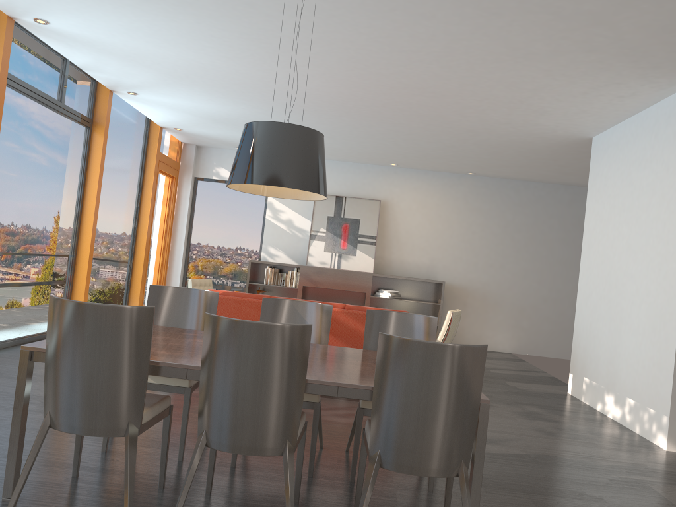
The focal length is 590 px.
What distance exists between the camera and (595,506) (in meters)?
3.43

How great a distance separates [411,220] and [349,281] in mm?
1718

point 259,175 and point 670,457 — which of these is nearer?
point 259,175

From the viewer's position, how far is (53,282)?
23.0ft

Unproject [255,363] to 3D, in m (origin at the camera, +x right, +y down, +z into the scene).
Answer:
(-0.35, 0.48, 2.45)

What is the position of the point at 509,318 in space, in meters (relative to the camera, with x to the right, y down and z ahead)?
(3.11, 1.27, 10.63)

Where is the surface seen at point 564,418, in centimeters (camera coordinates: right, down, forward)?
(221, 165, 570)

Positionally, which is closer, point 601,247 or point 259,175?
point 259,175

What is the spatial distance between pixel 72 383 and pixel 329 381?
1101 mm

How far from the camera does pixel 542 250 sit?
34.9 ft

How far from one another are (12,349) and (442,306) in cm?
648

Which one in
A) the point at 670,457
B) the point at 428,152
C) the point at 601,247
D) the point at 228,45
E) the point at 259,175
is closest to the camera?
the point at 259,175

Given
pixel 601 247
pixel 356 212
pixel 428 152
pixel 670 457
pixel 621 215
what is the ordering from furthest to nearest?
pixel 356 212 > pixel 428 152 > pixel 601 247 > pixel 621 215 > pixel 670 457

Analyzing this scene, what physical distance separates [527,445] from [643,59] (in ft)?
10.5

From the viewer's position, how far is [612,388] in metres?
5.98

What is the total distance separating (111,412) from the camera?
2531 mm

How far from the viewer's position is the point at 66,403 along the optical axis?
2518mm

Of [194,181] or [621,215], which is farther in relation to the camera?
[194,181]

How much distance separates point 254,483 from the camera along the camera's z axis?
3200 millimetres

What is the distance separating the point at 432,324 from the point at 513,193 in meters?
7.43

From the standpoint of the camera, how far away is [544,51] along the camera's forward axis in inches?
187

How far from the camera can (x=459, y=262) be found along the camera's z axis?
10.7 meters

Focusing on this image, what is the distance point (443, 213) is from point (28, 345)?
28.8 feet
